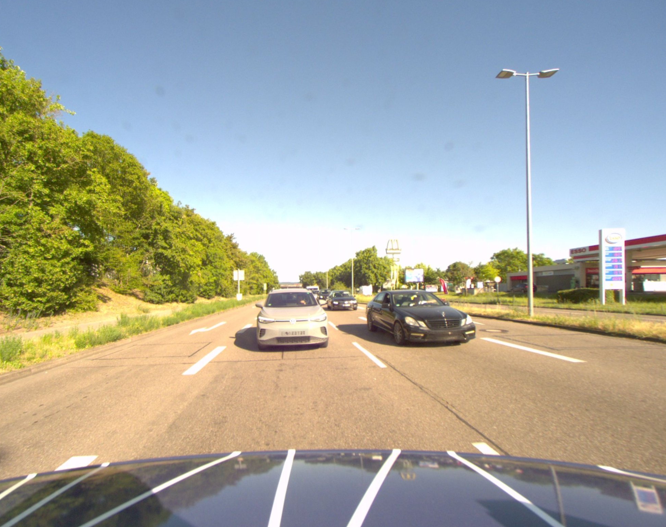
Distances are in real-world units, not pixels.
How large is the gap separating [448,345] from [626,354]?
371 centimetres

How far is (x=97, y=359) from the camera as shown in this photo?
24.3 ft

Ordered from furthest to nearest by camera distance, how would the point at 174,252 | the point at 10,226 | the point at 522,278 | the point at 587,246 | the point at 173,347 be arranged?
the point at 522,278 > the point at 587,246 > the point at 174,252 > the point at 10,226 > the point at 173,347

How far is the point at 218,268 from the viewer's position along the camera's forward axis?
37974mm

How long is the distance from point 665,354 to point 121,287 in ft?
87.2

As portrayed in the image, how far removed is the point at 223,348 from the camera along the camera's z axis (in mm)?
8794

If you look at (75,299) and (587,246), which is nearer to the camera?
(75,299)

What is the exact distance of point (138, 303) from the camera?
20.7 meters

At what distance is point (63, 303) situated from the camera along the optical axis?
12.6m

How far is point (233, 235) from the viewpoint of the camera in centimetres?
5390

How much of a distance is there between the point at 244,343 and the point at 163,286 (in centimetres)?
1666

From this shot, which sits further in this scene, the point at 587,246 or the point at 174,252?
the point at 587,246

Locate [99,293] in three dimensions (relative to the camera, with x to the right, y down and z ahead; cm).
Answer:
(-1562, 196, 1865)

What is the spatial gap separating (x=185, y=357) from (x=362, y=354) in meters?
4.71

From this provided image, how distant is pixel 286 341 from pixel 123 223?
80.4 ft

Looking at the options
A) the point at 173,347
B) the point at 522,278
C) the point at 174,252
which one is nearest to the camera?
the point at 173,347

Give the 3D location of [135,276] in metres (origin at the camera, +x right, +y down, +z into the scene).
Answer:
(-14.70, 0.93, 21.20)

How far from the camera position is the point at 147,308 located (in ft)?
65.6

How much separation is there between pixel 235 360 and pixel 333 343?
3.28 metres

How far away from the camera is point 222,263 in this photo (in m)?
38.9

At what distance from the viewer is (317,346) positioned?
785 cm

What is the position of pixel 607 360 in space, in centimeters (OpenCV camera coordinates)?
(581, 213, 739)

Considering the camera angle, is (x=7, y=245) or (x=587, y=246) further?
(x=587, y=246)
